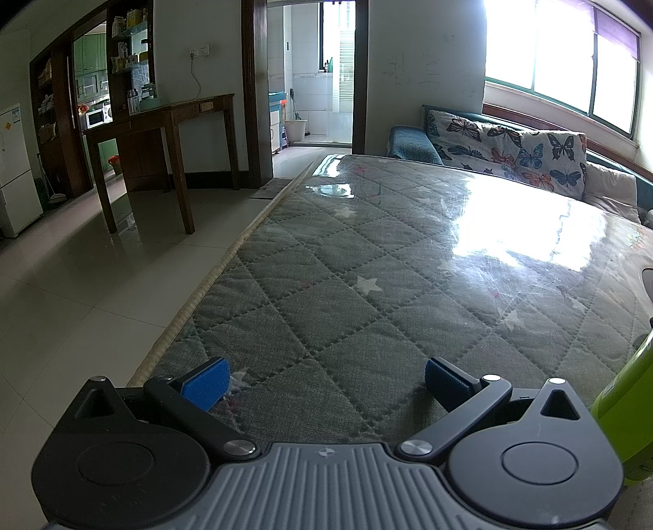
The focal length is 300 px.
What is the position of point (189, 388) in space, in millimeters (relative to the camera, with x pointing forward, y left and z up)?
(93, 48, -37)

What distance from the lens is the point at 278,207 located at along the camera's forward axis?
292mm

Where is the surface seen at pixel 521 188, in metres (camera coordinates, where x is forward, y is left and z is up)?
(0.409, -0.317, 0.156)

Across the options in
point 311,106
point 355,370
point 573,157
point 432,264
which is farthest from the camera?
point 311,106

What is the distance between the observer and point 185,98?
1.739 m

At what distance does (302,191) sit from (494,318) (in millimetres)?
241

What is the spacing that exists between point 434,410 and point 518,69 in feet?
9.466

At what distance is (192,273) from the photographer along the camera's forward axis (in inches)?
51.01

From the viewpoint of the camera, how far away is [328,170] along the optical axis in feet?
1.286

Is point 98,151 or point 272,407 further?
point 98,151

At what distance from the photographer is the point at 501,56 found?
1.667m

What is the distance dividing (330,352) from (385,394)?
1.40 inches

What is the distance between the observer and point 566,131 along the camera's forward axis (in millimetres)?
1235

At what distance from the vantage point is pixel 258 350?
0.150 metres

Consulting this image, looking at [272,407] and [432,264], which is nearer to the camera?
[272,407]

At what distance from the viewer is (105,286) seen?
1.206m

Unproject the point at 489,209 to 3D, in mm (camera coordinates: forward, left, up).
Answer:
(315, -190, 87)

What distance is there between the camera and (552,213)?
1.109ft

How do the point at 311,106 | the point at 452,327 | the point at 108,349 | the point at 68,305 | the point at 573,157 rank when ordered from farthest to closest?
the point at 311,106, the point at 573,157, the point at 68,305, the point at 108,349, the point at 452,327

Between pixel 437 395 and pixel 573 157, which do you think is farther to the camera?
pixel 573 157

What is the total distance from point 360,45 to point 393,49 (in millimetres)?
200

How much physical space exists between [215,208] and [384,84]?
1.320 meters

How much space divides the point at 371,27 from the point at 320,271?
1889 millimetres
